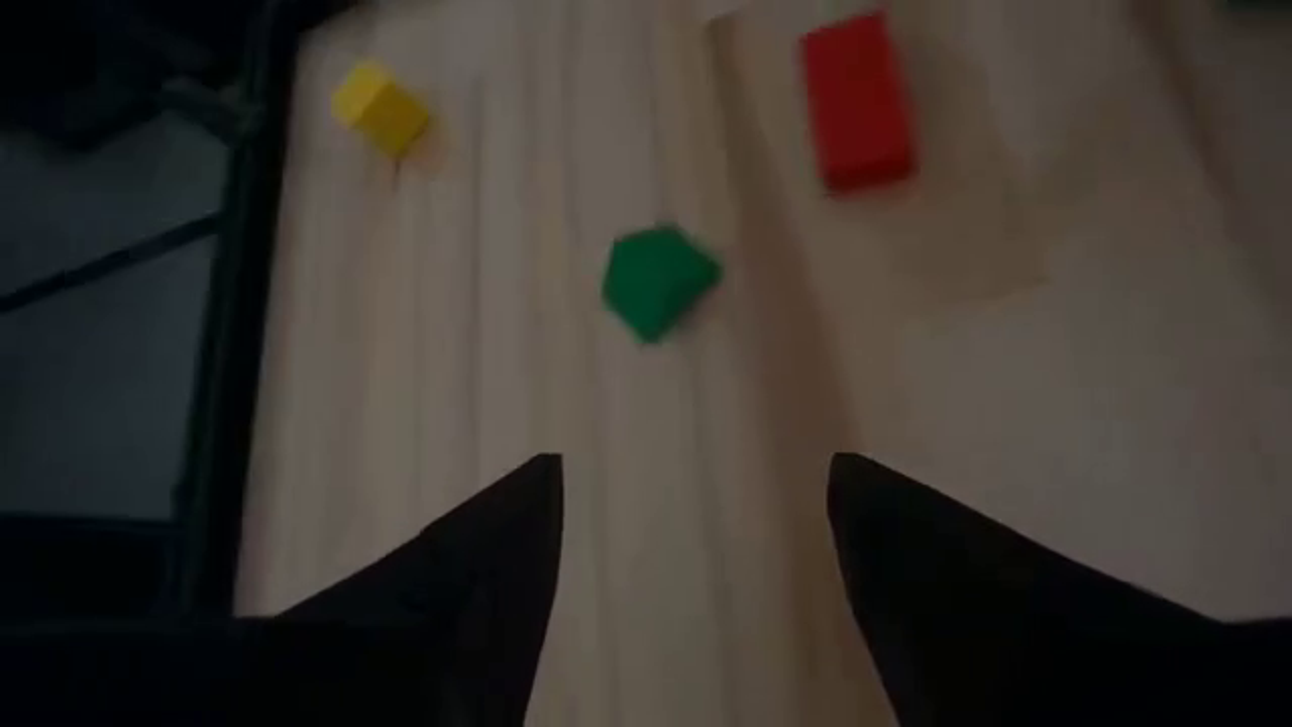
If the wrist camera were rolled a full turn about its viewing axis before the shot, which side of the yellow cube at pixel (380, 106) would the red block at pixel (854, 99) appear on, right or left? right
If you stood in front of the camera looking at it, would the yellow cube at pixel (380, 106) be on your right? yes
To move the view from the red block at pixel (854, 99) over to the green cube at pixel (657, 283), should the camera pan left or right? left
